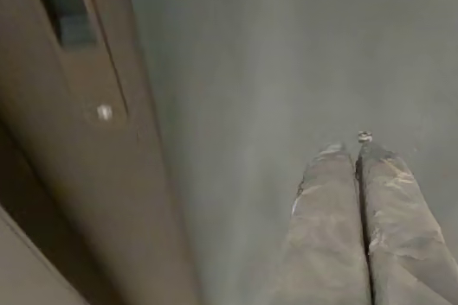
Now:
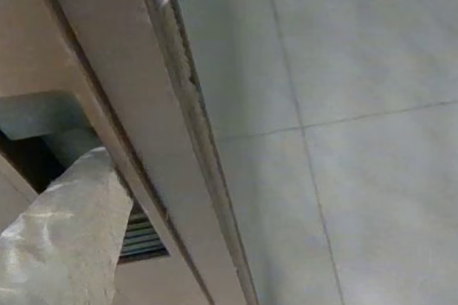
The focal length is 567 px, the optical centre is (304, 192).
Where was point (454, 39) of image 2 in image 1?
[397, 23]
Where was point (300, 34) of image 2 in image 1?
[257, 9]
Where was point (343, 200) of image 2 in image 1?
[291, 160]
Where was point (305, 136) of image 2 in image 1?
[258, 101]
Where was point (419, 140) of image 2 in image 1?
[361, 111]
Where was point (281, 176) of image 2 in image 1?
[235, 136]
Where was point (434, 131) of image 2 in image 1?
[375, 104]
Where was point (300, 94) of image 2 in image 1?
[255, 63]
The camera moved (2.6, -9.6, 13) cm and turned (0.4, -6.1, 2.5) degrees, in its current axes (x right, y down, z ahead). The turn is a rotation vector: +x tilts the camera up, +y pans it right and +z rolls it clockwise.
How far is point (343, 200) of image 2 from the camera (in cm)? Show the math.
In image 1: (291, 160)
Lens distortion: small
With the camera's turn undone = (291, 160) rotated by (-0.4, 6.1, -2.5) degrees = (350, 163)
Parallax in y = 163 − 200 = -37 px
Pixels from centre = 163 − 192 = -29 px
Depth = (focal length × move down − pixels from centre × move ahead) / parallax = (567 × (-9.6) − (-29) × 13) / (-37) = (-5443.2 − (-377)) / (-37) = -5066.2 / (-37) = 136.9 cm
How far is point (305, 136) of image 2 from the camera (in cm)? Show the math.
In image 1: (258, 101)
Lens distortion: small
With the camera's turn undone = (258, 101) rotated by (-0.4, 6.1, -2.5) degrees = (315, 106)
Parallax in y = 106 − 136 = -30 px
Pixels from centre = 106 − 192 = -86 px
Depth = (focal length × move down − pixels from centre × move ahead) / parallax = (567 × (-9.6) − (-86) × 13) / (-30) = (-5443.2 − (-1118)) / (-30) = -4325.2 / (-30) = 144.2 cm
